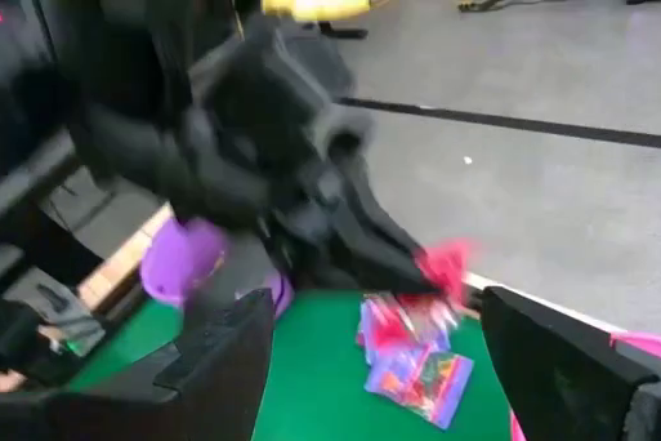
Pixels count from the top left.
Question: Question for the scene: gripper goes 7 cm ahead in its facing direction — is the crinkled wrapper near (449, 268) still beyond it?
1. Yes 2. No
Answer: 1

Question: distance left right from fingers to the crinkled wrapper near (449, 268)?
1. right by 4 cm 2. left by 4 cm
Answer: 1

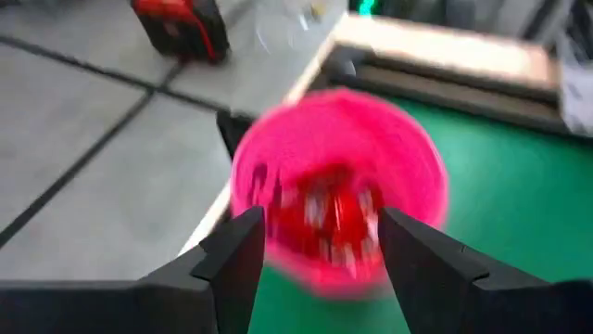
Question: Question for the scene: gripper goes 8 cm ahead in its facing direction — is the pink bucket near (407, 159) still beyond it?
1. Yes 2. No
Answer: 1

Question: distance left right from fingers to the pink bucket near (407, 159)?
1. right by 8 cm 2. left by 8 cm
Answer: 1

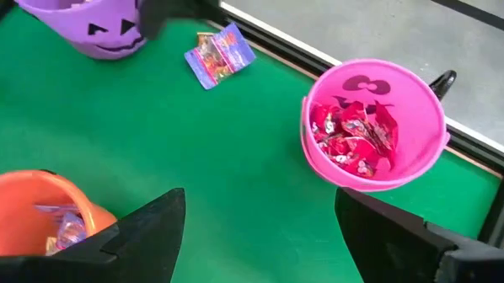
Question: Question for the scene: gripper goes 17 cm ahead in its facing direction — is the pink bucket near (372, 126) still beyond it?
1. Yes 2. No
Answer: 1

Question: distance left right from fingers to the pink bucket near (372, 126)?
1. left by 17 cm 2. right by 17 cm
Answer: 2

